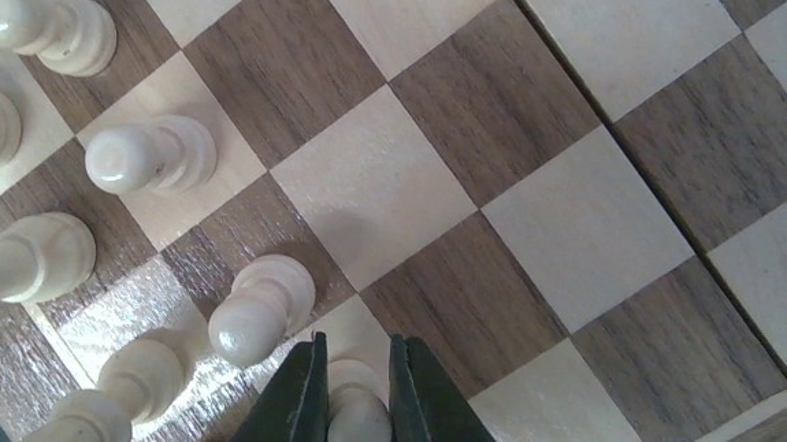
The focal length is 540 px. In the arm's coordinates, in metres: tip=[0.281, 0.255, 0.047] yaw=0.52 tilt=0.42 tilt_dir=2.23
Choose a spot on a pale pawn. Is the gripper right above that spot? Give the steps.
Pale pawn: pixel (65, 29)
Going straight down, the gripper lands at: (359, 368)
Gap right in the picture ≈ -0.052 m
Gap up in the picture ≈ 0.061 m
Picture right, in the arm's axes = (cos(yaw), sin(yaw)) = (cos(0.52), sin(0.52)) = (0.868, 0.497)
Picture up, in the arm's axes = (-sin(yaw), cos(yaw)) = (-0.497, 0.868)
Move = gap right · picture right + gap up · picture up = -0.052 · (0.868, 0.497) + 0.061 · (-0.497, 0.868) = (-0.075, 0.027) m
New position = tip + move = (0.281, 0.255) + (-0.075, 0.027) = (0.206, 0.282) m
Distance to move = √((-0.075)² + 0.027²) = 0.080 m
Lined up (within 0.02 m)? 0.080 ≥ 0.02, so no
